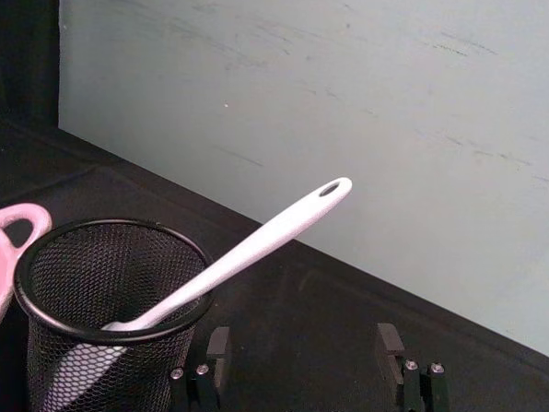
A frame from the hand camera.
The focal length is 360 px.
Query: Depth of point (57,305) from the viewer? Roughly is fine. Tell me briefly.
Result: Estimated at 20 centimeters.
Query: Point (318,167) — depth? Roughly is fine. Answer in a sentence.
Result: The camera is 73 centimeters from point (318,167).
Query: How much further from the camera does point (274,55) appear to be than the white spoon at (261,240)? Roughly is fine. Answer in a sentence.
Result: Depth difference is 50 centimeters.
